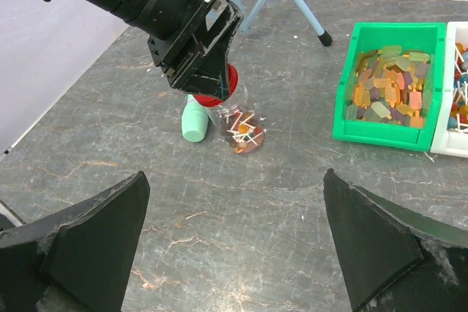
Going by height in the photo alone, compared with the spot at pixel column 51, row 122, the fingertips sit lower.
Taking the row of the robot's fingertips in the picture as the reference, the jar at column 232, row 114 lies above it.
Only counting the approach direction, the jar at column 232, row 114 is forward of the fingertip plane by 20.8 cm.
